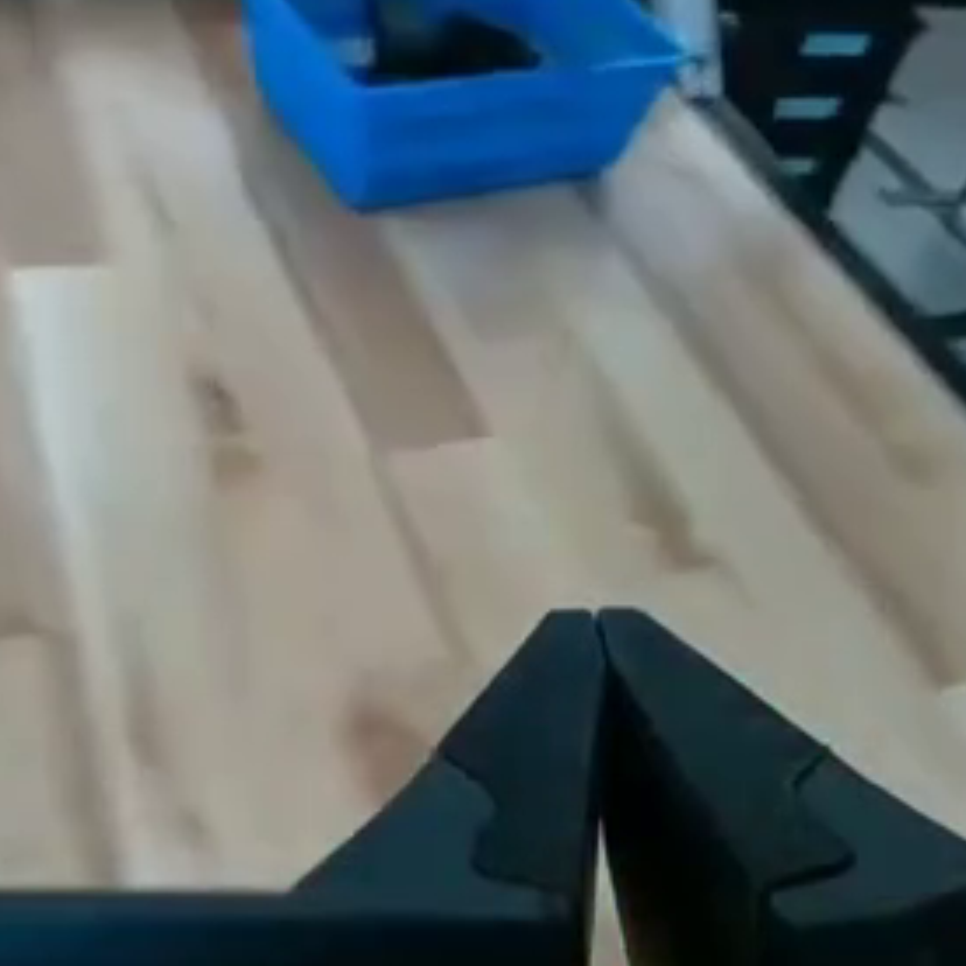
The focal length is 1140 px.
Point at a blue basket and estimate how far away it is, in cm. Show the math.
Location: (428, 141)
Edge pixels: (256, 76), (676, 65)
Apparent span = sqrt((676 - 256)^2 + (76 - 65)^2) = 420 px
Actual span ≈ 16.5 cm
Depth = focal length * actual span / apparent span = 1140 * 16.5 / 420 = 44.8 cm
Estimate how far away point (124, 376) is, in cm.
34.2
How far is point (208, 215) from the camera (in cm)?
40.7
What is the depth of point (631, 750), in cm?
8.4
